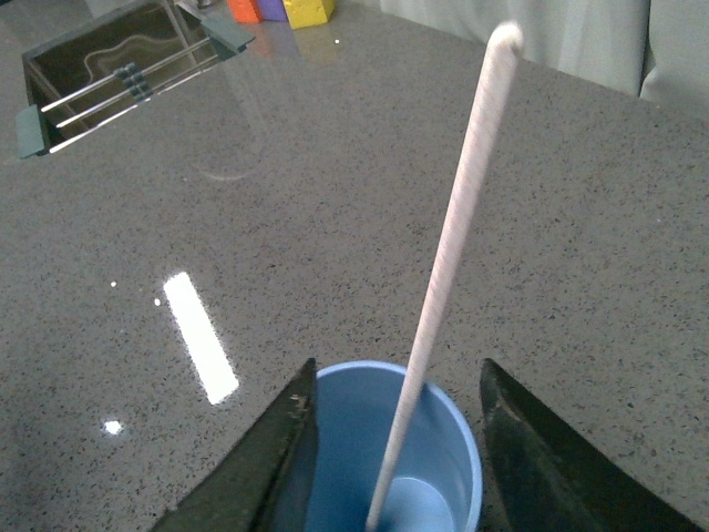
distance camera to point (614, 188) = 322 millimetres
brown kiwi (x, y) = not in frame
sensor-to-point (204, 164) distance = 496 millimetres
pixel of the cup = (460, 444)
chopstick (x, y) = (443, 278)
